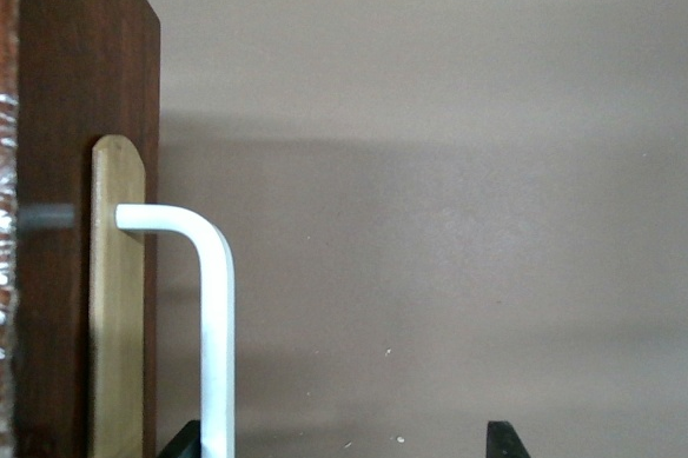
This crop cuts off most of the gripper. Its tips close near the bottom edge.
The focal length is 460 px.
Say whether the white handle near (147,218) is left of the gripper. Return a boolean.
true
